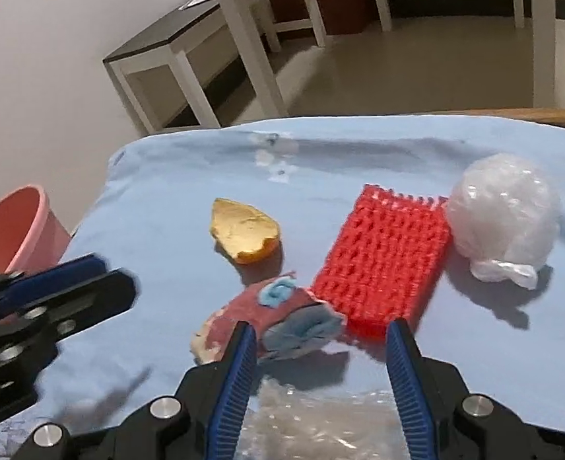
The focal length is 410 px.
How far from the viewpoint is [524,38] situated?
1278 mm

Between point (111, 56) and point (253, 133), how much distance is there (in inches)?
40.65

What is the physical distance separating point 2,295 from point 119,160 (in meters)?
0.279

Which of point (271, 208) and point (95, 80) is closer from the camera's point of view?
point (271, 208)

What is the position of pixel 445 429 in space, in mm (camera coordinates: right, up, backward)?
(32, -40, -70)

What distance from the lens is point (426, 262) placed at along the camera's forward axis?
0.196 m

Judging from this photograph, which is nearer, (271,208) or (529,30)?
(271,208)

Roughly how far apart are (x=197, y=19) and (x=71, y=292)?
1.094 m

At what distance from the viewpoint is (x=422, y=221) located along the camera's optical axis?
0.217 meters

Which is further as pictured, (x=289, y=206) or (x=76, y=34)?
(x=76, y=34)

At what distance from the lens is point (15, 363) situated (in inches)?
4.15

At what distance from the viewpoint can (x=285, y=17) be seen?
176.8 cm

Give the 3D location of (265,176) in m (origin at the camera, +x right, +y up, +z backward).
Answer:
(-0.014, 0.042, -0.322)

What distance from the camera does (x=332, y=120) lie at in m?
0.316

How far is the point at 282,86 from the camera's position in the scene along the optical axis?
1561 millimetres

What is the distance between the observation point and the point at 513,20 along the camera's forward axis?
139.6 cm

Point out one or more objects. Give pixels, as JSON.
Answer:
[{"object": "red foam net", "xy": [383, 260]}]

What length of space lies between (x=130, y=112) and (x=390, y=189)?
122.0cm
